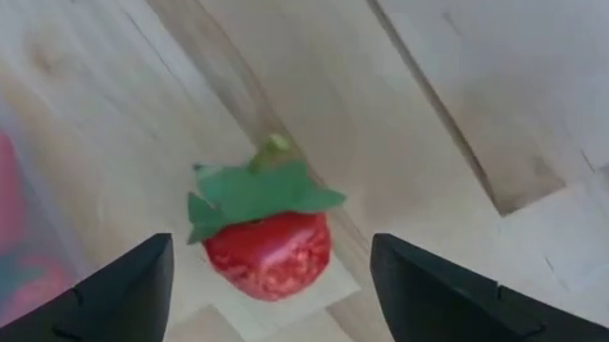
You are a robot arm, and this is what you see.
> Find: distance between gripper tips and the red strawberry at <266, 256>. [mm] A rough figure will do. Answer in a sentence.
Distance is 14 millimetres.
